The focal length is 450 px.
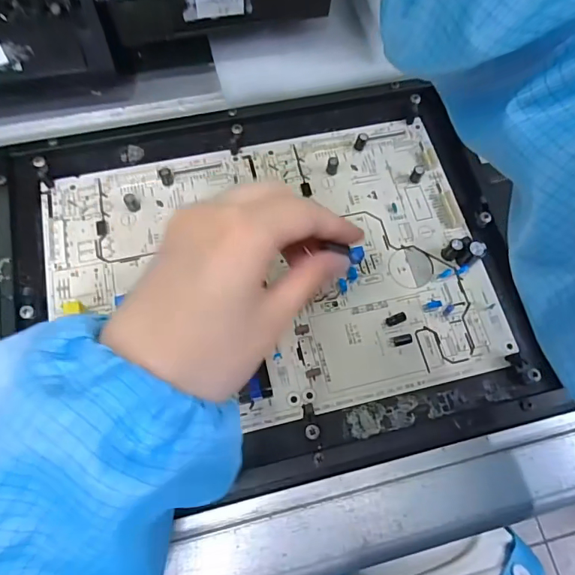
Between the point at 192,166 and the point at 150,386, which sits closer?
the point at 150,386

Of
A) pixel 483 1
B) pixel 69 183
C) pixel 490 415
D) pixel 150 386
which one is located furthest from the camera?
pixel 69 183

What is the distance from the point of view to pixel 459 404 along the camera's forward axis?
0.274 meters

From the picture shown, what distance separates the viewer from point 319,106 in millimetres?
342

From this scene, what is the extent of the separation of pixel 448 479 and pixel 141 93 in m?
0.331

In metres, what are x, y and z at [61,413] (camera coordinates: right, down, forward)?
(-0.065, 0.036, 0.129)

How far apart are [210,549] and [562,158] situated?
0.242 metres

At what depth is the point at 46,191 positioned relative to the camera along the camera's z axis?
309mm

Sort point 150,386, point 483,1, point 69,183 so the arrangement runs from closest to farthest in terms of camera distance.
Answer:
point 150,386 < point 483,1 < point 69,183

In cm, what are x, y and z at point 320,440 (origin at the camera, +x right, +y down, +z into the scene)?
(1.9, 9.0, 26.3)

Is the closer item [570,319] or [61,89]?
[570,319]

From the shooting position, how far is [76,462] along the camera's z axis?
127 mm

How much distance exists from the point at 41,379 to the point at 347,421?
0.591 ft

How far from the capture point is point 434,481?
250 millimetres

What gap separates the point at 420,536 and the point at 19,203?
12.66 inches

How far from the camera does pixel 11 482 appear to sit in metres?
0.130

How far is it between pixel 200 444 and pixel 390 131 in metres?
0.284

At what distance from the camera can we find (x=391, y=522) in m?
0.241

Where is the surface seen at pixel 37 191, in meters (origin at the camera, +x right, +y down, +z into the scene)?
(-0.172, -0.066, 0.308)

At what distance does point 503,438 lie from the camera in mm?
263

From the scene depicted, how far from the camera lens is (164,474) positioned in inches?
5.28

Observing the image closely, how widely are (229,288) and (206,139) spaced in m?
0.202

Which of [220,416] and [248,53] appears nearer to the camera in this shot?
[220,416]
